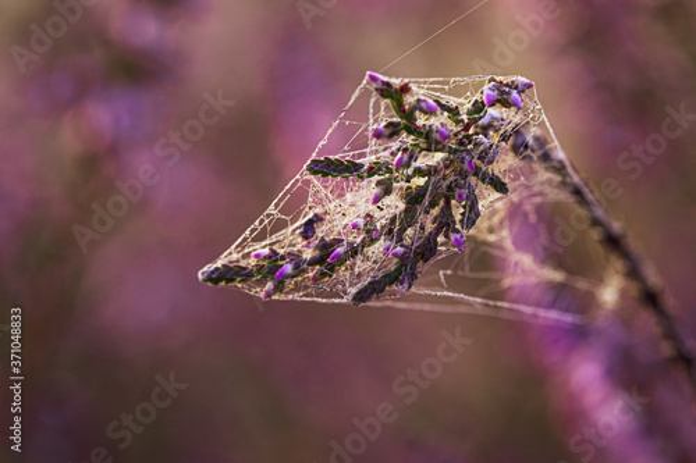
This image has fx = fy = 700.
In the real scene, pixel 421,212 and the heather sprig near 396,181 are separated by 4 mm, point to point.
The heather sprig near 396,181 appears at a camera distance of 67 mm.
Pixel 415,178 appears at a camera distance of 67 mm.
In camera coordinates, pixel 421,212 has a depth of 66 mm.
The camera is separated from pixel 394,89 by 62 mm.
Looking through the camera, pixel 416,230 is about 66 mm away.
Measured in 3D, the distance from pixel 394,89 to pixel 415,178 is 9 mm.
